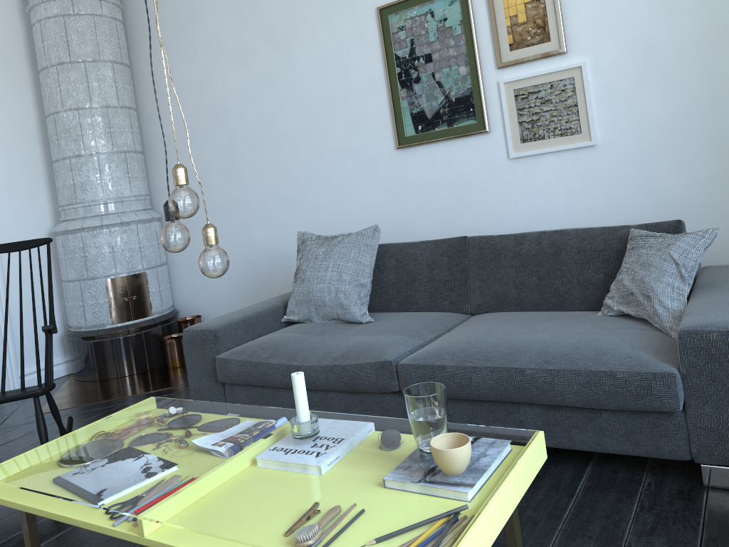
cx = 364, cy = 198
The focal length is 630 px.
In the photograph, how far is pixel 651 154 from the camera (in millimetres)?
2898

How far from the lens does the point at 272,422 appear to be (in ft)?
34.0

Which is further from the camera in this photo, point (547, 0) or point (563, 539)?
point (547, 0)

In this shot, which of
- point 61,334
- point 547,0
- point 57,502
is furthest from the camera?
point 61,334

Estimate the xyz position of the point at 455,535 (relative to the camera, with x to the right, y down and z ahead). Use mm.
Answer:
(1447, 5373, 9993)

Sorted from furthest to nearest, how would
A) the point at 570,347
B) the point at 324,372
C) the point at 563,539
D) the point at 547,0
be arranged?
the point at 547,0 → the point at 324,372 → the point at 570,347 → the point at 563,539

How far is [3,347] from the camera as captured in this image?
118 inches

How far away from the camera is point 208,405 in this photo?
34.5 feet

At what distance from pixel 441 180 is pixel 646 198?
105 cm

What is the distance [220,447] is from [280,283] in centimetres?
680

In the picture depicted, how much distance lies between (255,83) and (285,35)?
38cm

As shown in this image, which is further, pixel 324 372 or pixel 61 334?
pixel 61 334

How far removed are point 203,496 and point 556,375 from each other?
885cm

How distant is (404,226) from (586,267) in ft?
3.91

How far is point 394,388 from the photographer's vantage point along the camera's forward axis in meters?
2.36

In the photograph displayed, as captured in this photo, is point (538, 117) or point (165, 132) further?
point (165, 132)

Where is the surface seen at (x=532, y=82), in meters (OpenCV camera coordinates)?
(0.84, -0.58, 3.15)

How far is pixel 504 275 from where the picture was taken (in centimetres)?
288

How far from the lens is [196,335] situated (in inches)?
115

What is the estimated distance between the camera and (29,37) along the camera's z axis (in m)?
4.54

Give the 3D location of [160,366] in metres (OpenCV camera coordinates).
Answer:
(-1.40, 1.15, 4.32)

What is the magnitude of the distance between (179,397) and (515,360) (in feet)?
7.15

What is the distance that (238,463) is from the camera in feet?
32.2
